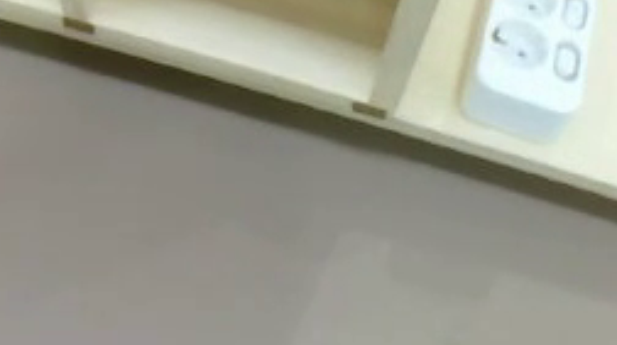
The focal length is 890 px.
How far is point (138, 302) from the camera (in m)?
0.525
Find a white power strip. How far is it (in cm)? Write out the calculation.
Position in the image: (534, 18)
Edge pixels: (491, 2), (593, 26)
Size in the image = √((593 − 491)² + (26 − 2)²) = 105 px
Actual size ≈ 7.0 cm
Depth = focal length × actual size ÷ size in the image = 890 × 7.0 ÷ 105 = 59.3 cm
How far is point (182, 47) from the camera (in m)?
0.523
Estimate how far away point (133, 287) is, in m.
0.528
